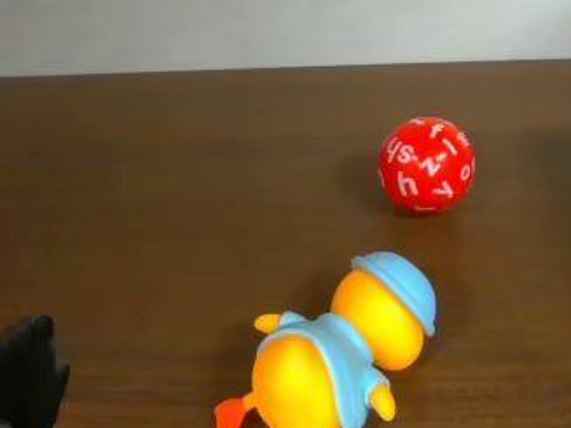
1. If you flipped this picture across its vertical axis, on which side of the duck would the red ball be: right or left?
Left
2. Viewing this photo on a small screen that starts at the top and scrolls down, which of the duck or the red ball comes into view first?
The red ball
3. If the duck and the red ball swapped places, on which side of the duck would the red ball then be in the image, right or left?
Left
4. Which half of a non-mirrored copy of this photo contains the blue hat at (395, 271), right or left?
Right
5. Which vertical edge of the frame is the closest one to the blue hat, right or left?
Right
